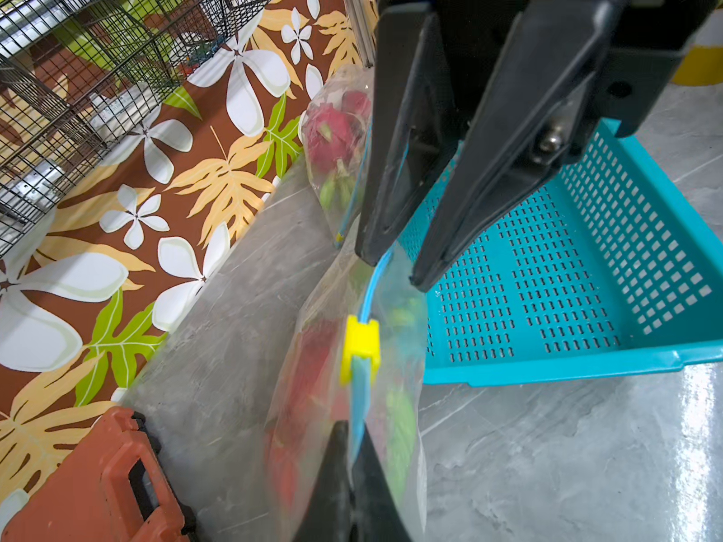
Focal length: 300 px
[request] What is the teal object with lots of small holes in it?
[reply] It is an open plastic basket.
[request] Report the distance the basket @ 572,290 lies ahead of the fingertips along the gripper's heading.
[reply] Approx. 243mm.
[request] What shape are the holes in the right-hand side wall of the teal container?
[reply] Roughly square
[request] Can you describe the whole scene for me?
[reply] Black gripper fingers are over a clear plastic bag with red and green contents and a blue strip with a yellow piece on it, and another bag with pink and green contents is just beyond. An empty teal plastic basket sits to the right on a grey marbled surface. On the left are an orange case, a black wire rack or basket, and a brown covering printed with white flowers and leaves.
